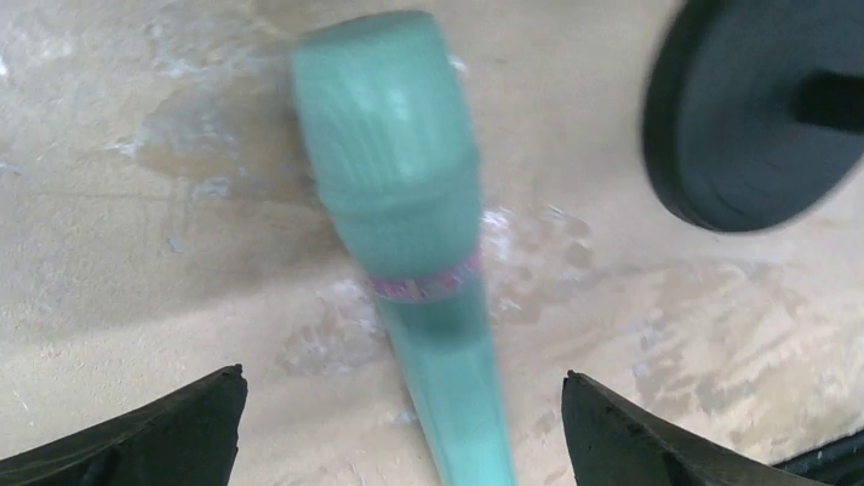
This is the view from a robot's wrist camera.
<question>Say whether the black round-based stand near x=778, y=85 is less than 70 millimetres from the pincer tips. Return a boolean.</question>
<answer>false</answer>
